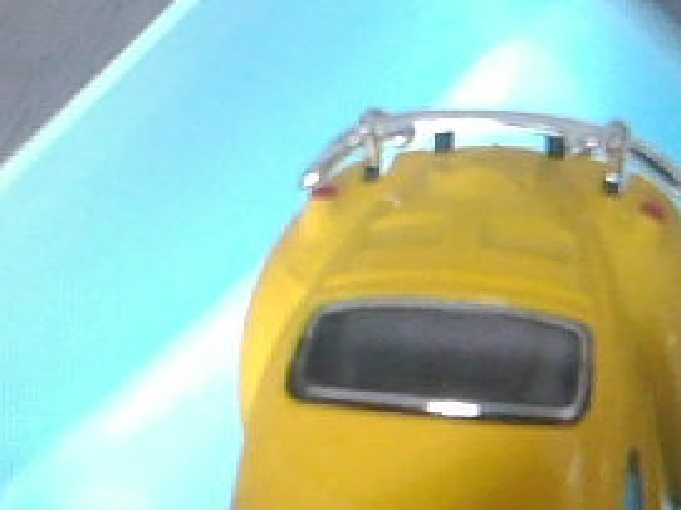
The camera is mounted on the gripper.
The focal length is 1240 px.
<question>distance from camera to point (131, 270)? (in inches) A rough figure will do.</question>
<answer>14</answer>
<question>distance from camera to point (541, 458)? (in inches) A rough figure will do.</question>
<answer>4</answer>
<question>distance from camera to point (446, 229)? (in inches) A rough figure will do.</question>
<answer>5</answer>
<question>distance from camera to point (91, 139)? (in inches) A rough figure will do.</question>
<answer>12</answer>
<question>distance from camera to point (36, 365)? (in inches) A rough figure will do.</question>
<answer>14</answer>
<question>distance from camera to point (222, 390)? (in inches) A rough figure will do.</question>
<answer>14</answer>
